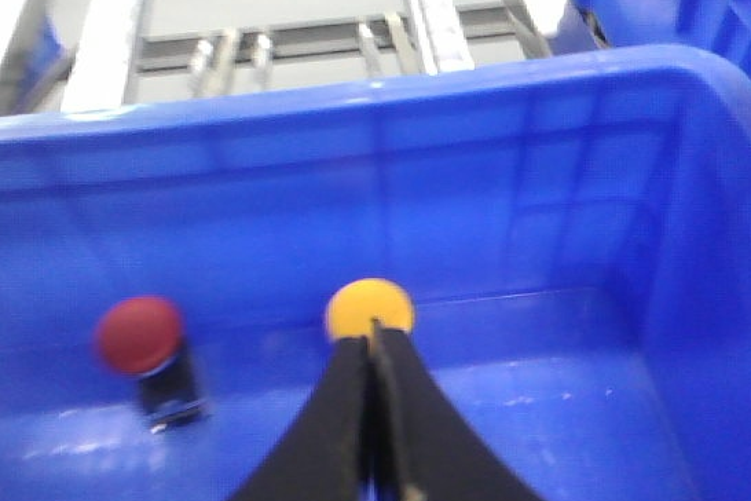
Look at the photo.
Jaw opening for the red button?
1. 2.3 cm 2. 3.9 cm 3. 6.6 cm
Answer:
2
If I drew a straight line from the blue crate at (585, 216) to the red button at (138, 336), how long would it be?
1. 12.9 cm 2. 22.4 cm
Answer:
2
